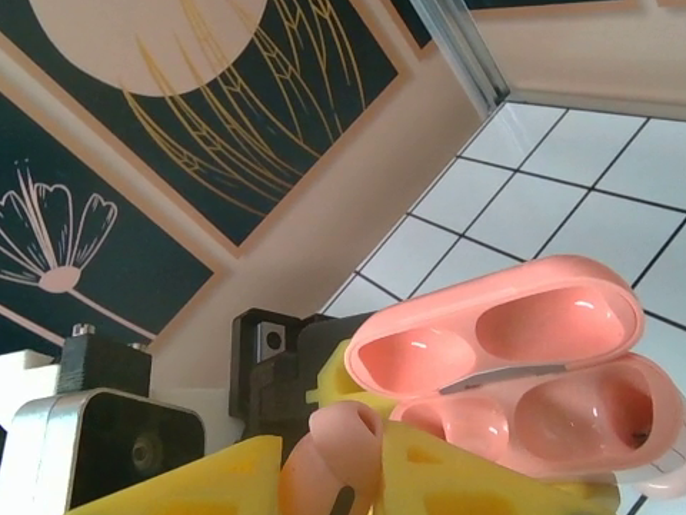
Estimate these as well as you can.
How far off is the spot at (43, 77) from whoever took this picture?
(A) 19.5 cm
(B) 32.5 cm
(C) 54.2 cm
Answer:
(C) 54.2 cm
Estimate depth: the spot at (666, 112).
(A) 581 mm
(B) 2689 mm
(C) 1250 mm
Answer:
(A) 581 mm
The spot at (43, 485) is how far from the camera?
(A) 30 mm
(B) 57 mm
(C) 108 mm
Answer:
(C) 108 mm
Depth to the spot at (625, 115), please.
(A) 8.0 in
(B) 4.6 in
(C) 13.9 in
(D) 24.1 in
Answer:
(D) 24.1 in
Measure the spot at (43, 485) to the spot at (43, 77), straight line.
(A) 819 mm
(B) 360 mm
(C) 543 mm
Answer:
(C) 543 mm
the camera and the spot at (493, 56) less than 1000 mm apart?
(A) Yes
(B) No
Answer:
(A) Yes
